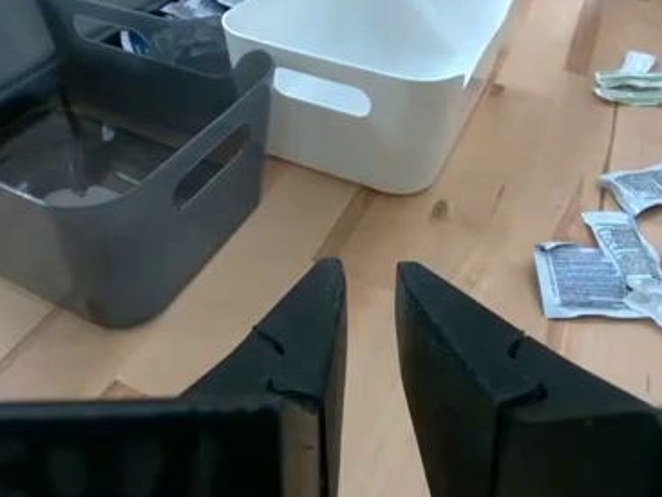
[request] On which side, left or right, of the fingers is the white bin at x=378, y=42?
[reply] right
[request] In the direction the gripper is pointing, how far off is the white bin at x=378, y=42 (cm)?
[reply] 39.4 centimetres
